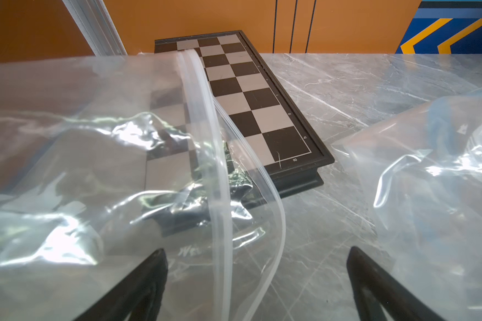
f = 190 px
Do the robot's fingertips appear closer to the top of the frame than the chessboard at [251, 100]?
No.
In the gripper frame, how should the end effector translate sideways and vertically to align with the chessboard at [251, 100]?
Left: 0.9 centimeters, up: 4.2 centimeters.
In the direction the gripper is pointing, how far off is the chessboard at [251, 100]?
Approximately 15.8 centimeters.
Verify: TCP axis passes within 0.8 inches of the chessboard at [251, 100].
no
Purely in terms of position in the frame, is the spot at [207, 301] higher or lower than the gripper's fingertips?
Lower.
